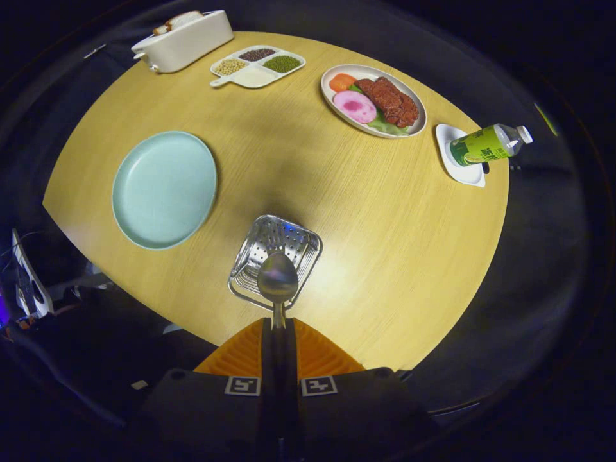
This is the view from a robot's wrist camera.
> The point at <338, 212>: less than 0.49 metres from camera? True or false?
True
> The point at <158, 264>: less than 0.5 metres from camera? True or false?
True
> The point at <437, 270>: less than 0.7 metres from camera? True or false?
True
> The point at <402, 368>: less than 0.2 metres from camera? True or false?
False
